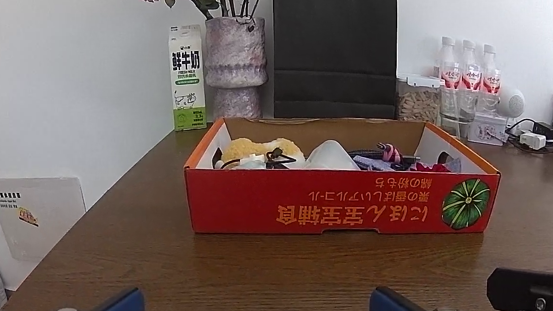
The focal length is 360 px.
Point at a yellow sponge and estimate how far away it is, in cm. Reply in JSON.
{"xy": [249, 149], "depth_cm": 43.6}
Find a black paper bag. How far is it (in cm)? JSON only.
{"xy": [335, 50], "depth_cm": 66.6}
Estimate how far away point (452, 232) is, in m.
0.35
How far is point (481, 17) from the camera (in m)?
0.67
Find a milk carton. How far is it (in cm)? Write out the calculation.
Pixel: (188, 79)
Endpoints: (170, 78), (203, 76)
Span in the image = √((203 - 170)² + (78 - 76)²) = 33 px
True span ≈ 7.1 cm
Depth = focal length × true span / span in the image = 360 × 7.1 / 33 = 77.5 cm
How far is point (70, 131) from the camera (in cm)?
90.3
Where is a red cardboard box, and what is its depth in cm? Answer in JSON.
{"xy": [337, 207], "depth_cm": 33.9}
